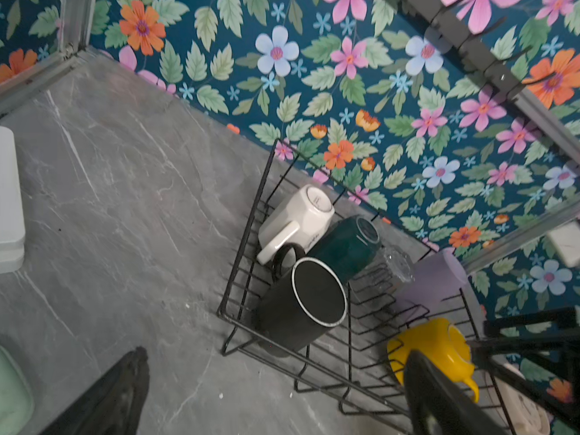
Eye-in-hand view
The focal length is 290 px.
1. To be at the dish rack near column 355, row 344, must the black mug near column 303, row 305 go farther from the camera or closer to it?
Farther
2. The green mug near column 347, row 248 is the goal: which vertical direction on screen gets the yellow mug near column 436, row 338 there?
Up
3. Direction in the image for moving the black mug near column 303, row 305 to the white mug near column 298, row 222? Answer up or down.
Up
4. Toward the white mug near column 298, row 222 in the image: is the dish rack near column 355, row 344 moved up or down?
Up
